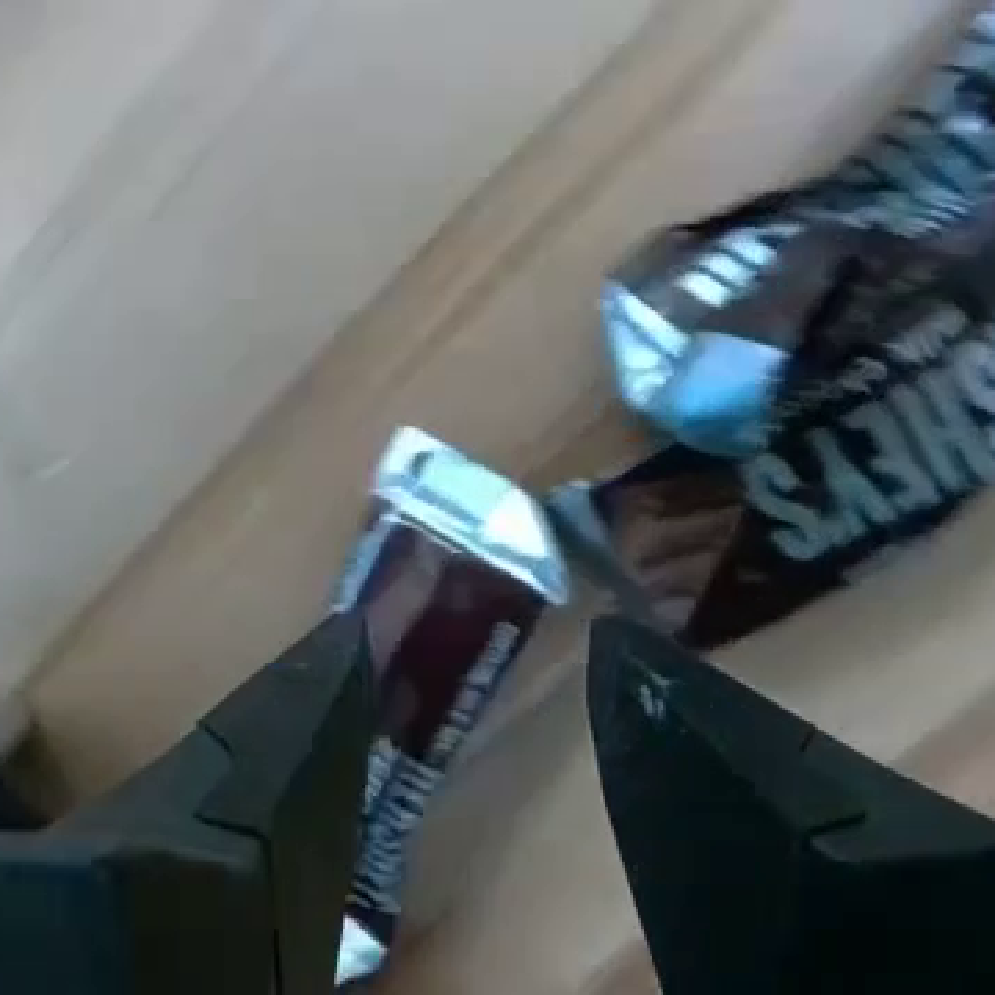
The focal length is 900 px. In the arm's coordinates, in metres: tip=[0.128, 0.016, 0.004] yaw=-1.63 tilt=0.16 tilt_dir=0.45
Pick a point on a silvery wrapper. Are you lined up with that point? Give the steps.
Silvery wrapper: pixel (451, 581)
Spot straight below the gripper: (489, 652)
Offset right in the picture ≈ -0.005 m
Offset up in the picture ≈ 0.009 m
Picture right, in the arm's axes = (cos(yaw), sin(yaw)) = (cos(-1.63), sin(-1.63)) = (-0.059, -0.998)
Picture up, in the arm's axes = (-sin(yaw), cos(yaw)) = (0.998, -0.059)
Move = offset right · picture right + offset up · picture up = -0.005 · (-0.059, -0.998) + 0.009 · (0.998, -0.059) = (0.009, 0.004) m
Target = tip + move = (0.128, 0.016) + (0.009, 0.004) = (0.137, 0.020) m
Distance to move = √(0.009² + 0.004²) = 0.010 m
Lined up (within 0.02 m)? 0.010 < 0.02, so yes
